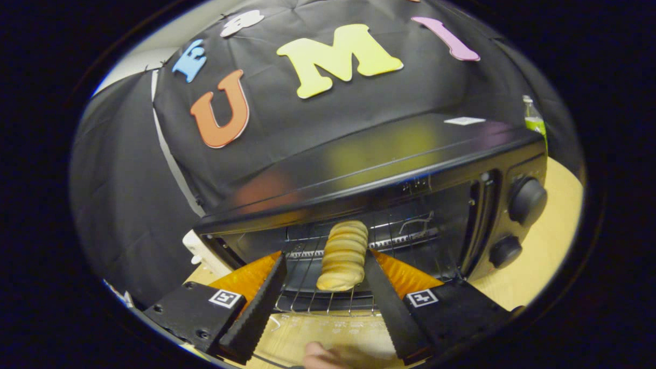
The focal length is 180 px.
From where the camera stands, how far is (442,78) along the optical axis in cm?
34.8

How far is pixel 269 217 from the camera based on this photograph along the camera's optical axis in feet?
0.34

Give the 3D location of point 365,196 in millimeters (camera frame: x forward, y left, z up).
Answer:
(81, -18, -6)

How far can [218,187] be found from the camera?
62.8 cm

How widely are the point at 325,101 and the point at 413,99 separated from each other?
0.25 meters

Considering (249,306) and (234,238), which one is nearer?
(249,306)

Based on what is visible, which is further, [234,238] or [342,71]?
[342,71]

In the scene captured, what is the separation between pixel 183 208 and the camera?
2.052ft

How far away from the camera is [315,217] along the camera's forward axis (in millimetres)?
94

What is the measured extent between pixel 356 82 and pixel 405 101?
0.15 m

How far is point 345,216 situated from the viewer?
0.09 m

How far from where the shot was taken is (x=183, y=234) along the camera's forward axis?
585 millimetres

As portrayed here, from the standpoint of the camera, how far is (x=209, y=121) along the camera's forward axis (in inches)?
21.78

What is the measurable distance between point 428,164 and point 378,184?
27 millimetres

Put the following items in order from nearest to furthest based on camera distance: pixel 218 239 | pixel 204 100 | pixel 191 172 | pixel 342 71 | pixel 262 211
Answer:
pixel 262 211 < pixel 218 239 < pixel 342 71 < pixel 204 100 < pixel 191 172

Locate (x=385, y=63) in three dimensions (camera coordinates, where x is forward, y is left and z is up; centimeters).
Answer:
(38.4, -17.0, 41.4)

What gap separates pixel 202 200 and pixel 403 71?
982 millimetres

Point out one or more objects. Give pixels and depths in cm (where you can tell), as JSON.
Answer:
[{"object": "toaster oven", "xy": [388, 205], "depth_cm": 8.0}, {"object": "ridged bread roll", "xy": [344, 256]}, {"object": "person", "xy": [323, 362]}]
